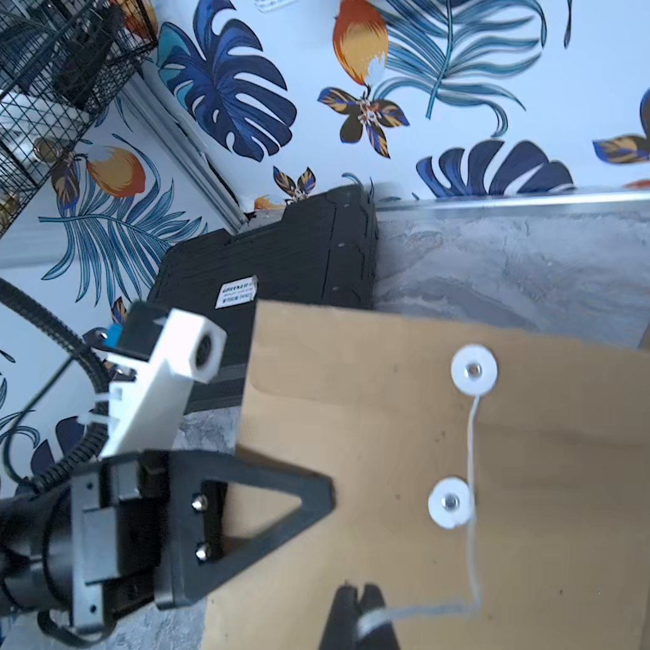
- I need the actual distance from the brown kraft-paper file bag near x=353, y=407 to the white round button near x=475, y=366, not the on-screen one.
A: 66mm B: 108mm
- A
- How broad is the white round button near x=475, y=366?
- 23mm
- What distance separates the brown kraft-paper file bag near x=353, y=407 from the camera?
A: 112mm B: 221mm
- B
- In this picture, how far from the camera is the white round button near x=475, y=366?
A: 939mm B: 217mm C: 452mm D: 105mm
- B
